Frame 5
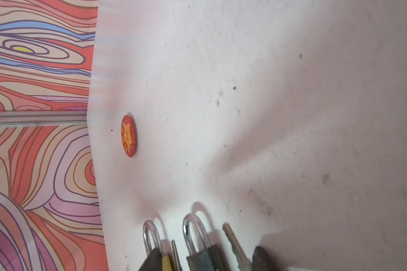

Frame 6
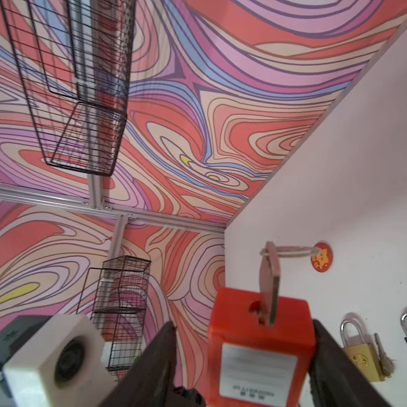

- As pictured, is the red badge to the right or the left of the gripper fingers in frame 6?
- Right.
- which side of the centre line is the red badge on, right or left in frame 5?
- Left.
